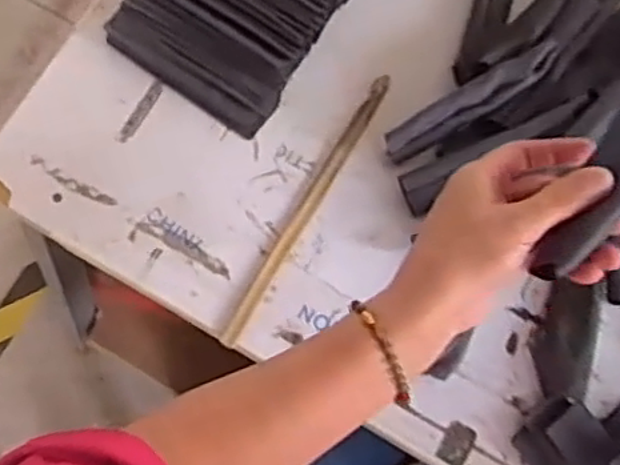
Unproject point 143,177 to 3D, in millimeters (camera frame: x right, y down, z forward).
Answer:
(-139, -45, 627)

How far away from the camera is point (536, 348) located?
65.2cm

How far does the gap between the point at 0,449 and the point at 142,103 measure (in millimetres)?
859

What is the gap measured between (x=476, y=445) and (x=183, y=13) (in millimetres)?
416

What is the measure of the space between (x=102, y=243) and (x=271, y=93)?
18.7 cm

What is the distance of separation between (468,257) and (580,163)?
9.6 cm

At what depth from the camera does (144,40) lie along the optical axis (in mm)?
653

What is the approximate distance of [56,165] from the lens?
613 mm

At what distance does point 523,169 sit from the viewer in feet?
1.67

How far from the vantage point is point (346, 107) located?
0.70m

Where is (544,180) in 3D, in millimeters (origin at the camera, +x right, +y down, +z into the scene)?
(134, -30, 506)

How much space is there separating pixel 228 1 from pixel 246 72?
6.1 cm

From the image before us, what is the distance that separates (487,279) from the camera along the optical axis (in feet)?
1.54

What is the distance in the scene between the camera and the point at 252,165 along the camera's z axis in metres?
0.65

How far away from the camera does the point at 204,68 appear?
2.148 ft

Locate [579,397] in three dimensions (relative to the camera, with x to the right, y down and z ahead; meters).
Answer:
(0.199, 0.129, 0.644)

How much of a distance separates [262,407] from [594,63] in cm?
41.6

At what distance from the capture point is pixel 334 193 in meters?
0.66
